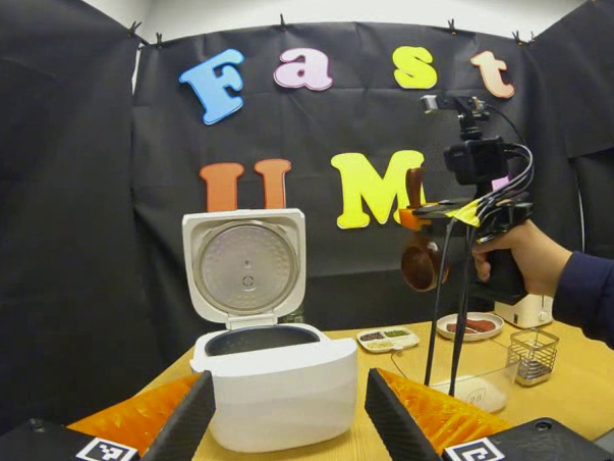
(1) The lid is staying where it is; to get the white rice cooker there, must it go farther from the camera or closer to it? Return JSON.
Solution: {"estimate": "farther"}
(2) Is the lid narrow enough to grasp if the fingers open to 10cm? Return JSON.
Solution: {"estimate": false}
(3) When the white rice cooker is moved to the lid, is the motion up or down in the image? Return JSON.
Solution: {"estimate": "up"}
